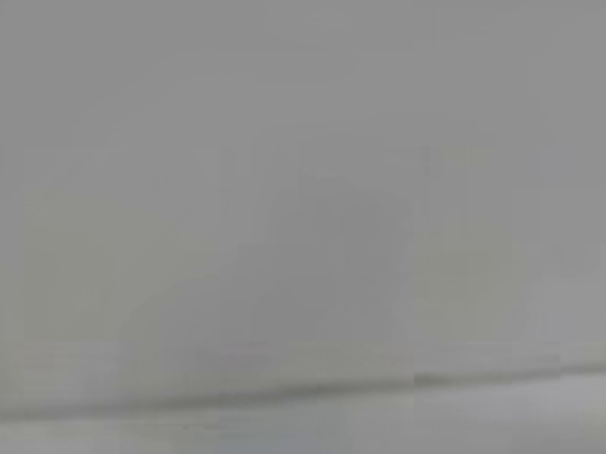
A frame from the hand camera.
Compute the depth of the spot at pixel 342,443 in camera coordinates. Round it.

~23 inches

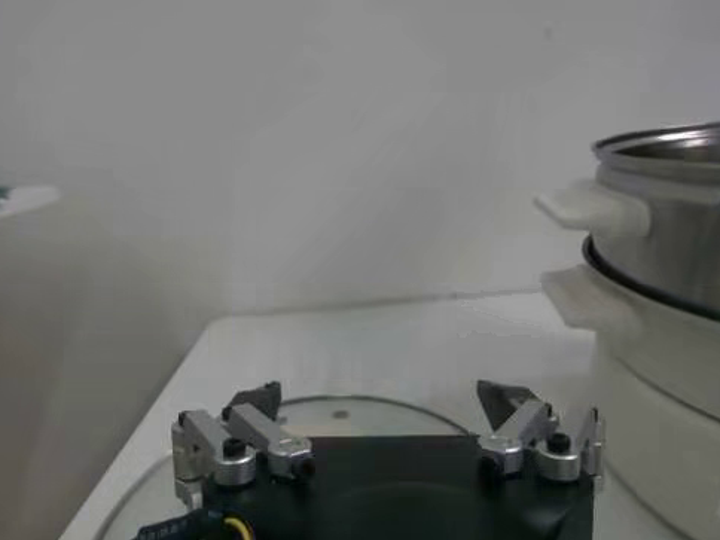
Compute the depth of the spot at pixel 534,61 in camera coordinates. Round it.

~23 inches

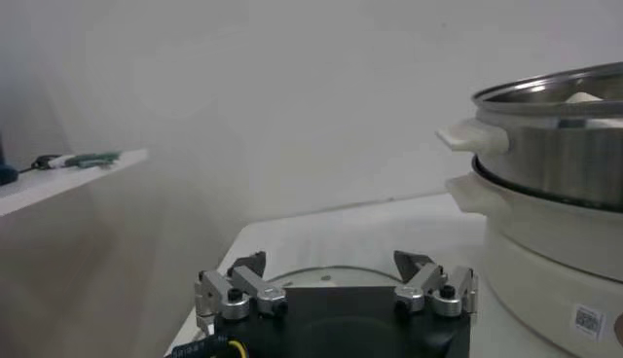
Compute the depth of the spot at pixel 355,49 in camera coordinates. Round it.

~23 inches

